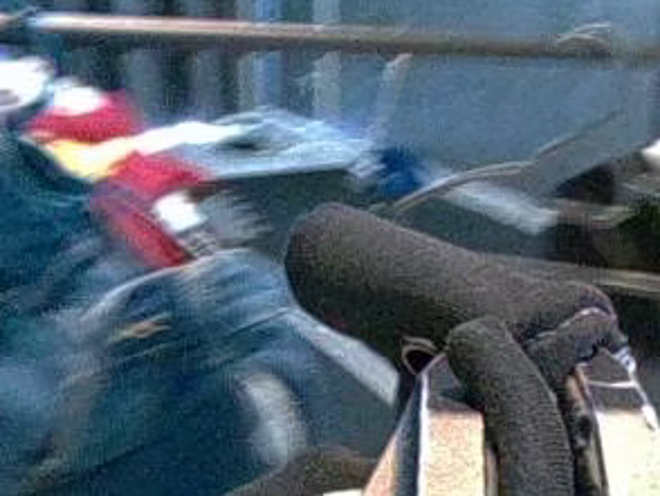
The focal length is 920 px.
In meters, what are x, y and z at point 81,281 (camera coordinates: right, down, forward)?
(-0.136, 0.018, 0.528)

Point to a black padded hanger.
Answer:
[472,342]

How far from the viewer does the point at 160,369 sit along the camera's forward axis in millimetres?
464

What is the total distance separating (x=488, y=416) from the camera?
0.273 feet

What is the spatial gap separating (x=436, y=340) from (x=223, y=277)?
364 mm

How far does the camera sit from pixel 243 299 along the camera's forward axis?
0.467 metres

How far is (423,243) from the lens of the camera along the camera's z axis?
12.3 cm

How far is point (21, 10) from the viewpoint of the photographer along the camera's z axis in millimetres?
495

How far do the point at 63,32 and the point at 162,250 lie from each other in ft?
0.421

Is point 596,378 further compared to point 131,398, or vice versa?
point 131,398

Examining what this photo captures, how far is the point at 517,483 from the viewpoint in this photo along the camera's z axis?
7.7 cm

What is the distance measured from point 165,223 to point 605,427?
46.2 cm

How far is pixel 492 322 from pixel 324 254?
36 mm

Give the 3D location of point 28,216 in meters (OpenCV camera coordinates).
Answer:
(-0.166, -0.018, 0.530)

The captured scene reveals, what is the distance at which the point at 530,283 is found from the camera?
10.7 centimetres

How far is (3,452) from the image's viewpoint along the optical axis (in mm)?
496
